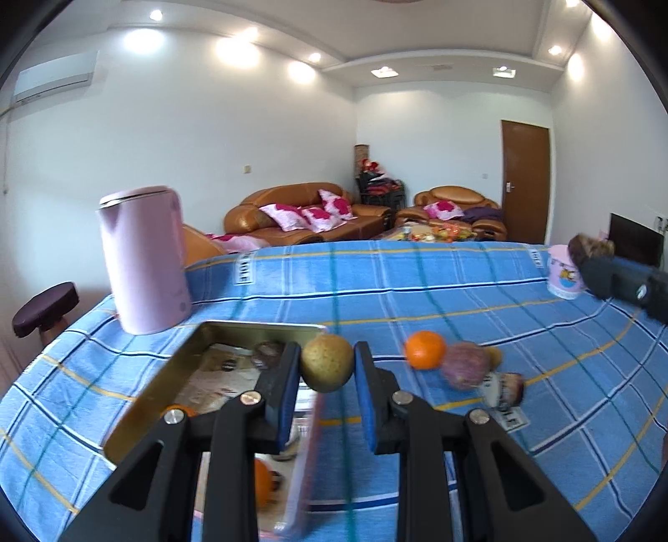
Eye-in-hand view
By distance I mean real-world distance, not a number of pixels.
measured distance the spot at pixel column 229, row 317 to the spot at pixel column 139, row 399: 21cm
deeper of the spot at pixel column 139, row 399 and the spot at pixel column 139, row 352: the spot at pixel column 139, row 352
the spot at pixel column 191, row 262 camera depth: 98cm
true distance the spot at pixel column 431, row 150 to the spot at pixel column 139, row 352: 453cm
